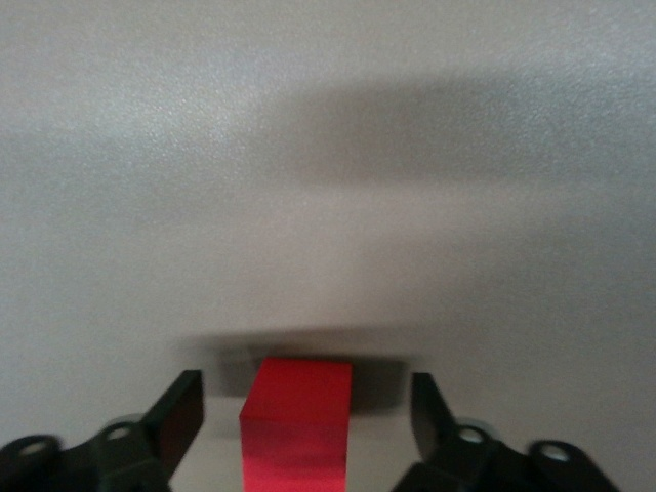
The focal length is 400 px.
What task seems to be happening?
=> The gripper seems to be picking up or putting down a block.
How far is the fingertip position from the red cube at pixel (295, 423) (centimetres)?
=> 5.0 cm.
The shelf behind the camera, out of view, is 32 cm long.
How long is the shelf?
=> 32 cm
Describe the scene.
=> A red block sits between two black gripper fingers near the bottom of the view. The surface behind it is plain, pale grey and slightly shiny, with soft shadows across it.
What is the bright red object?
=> It is a plain red block.
